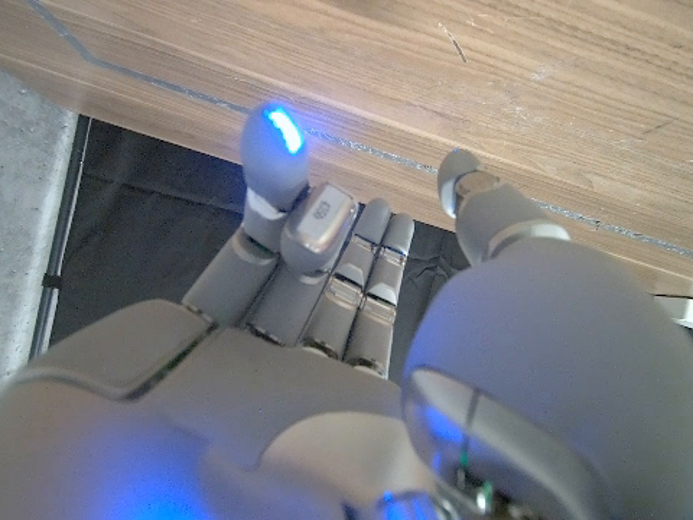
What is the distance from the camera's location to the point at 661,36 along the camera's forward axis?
0.588ft

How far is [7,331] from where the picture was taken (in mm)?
601

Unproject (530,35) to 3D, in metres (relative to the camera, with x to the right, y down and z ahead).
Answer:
(0.109, -0.123, 0.199)

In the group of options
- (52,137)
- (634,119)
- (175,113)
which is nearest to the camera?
(634,119)

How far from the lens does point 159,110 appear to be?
1.550ft

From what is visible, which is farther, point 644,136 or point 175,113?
point 175,113

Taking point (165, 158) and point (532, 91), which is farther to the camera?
point (165, 158)

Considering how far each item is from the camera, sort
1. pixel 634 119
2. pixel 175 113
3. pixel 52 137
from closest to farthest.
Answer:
pixel 634 119
pixel 175 113
pixel 52 137

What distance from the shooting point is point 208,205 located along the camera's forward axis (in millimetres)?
667

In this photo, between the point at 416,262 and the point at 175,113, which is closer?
the point at 175,113

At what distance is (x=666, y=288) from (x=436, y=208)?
507 mm

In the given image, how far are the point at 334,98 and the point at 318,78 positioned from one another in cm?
3.0

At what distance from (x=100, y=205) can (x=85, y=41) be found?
0.41 metres

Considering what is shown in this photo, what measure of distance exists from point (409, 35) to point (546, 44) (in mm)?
84

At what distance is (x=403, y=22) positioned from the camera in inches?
8.43

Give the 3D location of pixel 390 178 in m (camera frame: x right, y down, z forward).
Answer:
(0.065, -0.112, 0.483)

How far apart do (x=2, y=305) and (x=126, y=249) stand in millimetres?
225

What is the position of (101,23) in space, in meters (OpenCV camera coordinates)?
(-0.234, -0.208, 0.306)

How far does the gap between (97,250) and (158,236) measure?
0.420ft

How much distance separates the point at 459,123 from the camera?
1.000 feet

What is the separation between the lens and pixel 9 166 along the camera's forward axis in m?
0.54

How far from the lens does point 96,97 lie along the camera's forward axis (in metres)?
0.50

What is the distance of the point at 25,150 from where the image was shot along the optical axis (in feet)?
1.84
